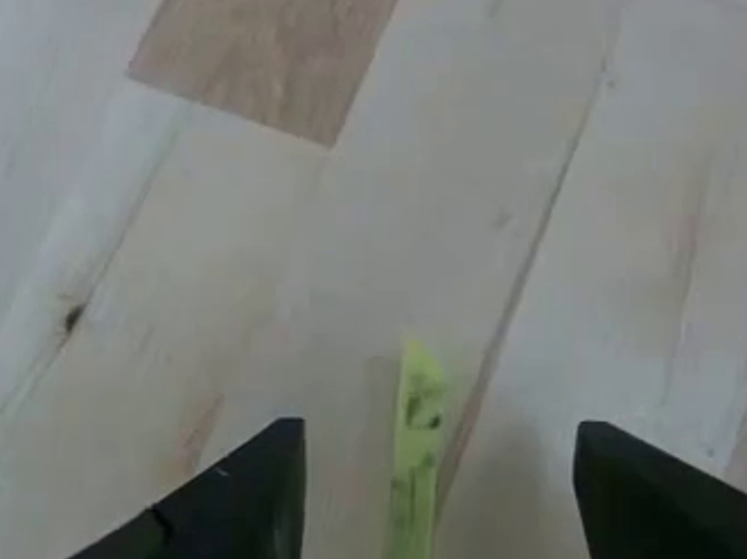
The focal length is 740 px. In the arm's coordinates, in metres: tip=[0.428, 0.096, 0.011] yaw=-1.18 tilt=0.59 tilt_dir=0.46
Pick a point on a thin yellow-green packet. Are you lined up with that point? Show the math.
Thin yellow-green packet: pixel (420, 424)
Spot straight below the gripper: (439, 458)
Offset right in the picture ≈ -0.003 m
Offset up in the picture ≈ 0.007 m
Picture right, in the arm's axes = (cos(yaw), sin(yaw)) = (cos(-1.18), sin(-1.18)) = (0.381, -0.925)
Picture up, in the arm's axes = (-sin(yaw), cos(yaw)) = (0.925, 0.381)
Move = offset right · picture right + offset up · picture up = -0.003 · (0.381, -0.925) + 0.007 · (0.925, 0.381) = (0.005, 0.005) m
Goal = tip + move = (0.428, 0.096) + (0.005, 0.005) = (0.433, 0.101) m
Length of the move = √(0.005² + 0.005²) = 0.007 m
Lined up (within 0.02 m)? 0.007 < 0.02, so yes
